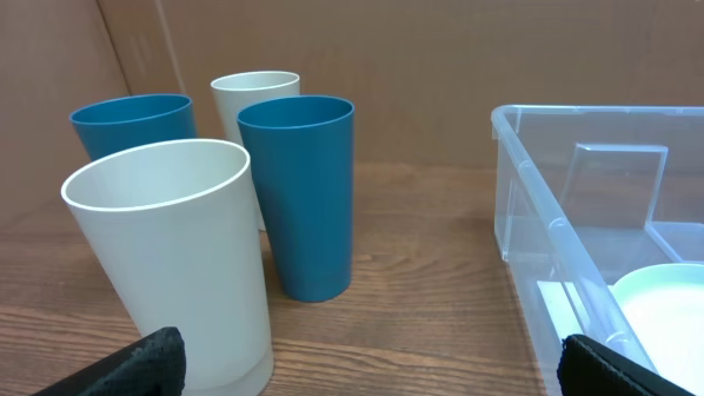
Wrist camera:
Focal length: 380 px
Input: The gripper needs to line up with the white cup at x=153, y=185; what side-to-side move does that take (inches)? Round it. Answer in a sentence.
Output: The left/right gap between the gripper fingers and the white cup at x=153, y=185 measures 5 in left.
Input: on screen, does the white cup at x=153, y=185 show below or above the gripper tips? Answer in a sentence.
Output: In the picture, the white cup at x=153, y=185 is above the gripper tips.
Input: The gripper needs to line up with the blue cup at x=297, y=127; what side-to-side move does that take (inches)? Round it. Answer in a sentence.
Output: The left/right gap between the gripper fingers and the blue cup at x=297, y=127 measures 2 in left.
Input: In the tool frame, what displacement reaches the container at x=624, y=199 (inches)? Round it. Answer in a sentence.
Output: The hand-frame displacement from the fingertips to the container at x=624, y=199 is 11 in right, 4 in down and 12 in forward.
